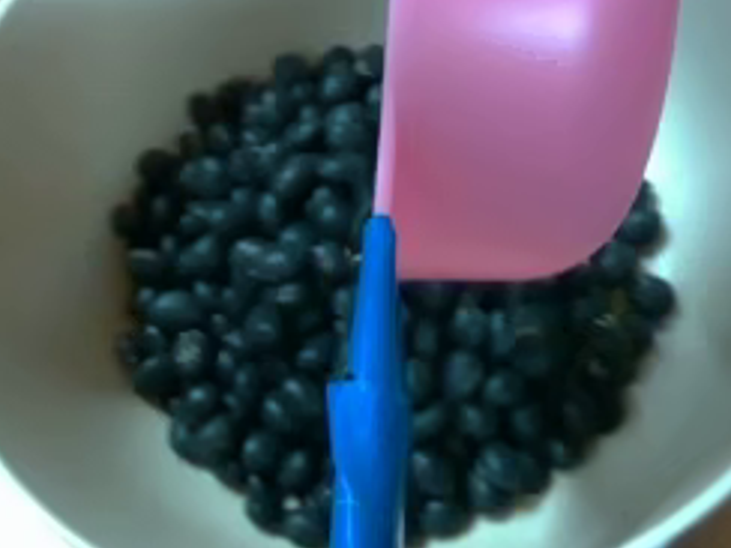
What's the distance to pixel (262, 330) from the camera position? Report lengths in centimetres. 19.9 centimetres.
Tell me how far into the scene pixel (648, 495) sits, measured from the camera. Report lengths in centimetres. 17.1 centimetres.
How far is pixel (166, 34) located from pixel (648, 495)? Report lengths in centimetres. 14.4 centimetres.
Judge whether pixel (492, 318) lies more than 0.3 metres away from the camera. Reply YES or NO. NO.
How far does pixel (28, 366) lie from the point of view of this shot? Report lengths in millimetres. 187 millimetres.
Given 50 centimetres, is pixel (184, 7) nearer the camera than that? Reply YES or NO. YES.
